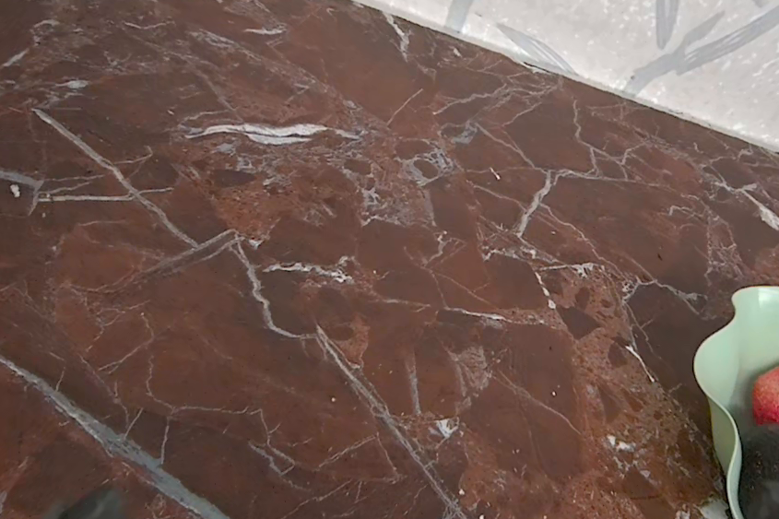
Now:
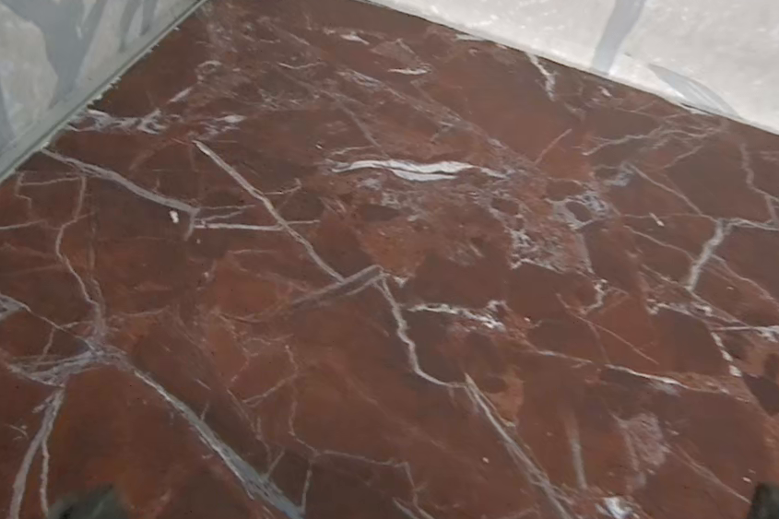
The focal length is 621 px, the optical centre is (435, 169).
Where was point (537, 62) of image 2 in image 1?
[392, 21]
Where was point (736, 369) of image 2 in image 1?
[552, 302]
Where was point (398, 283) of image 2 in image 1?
[253, 246]
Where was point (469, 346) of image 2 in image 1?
[321, 300]
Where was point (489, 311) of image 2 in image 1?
[340, 266]
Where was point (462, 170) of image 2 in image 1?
[316, 132]
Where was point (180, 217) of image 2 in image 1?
[21, 190]
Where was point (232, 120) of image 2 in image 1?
[75, 85]
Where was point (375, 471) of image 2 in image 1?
[231, 420]
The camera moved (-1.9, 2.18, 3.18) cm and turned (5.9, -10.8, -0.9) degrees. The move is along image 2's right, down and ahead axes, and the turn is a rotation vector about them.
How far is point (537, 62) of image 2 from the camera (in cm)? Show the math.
Match in image 1: (392, 21)
Lens distortion: small, but non-square pixels can throw off triangulation
Depth by eye ≈ 55.9 cm
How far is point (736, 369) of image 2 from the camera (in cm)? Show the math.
Match in image 1: (552, 302)
Lens distortion: small, but non-square pixels can throw off triangulation
Depth by eye ≈ 37.0 cm
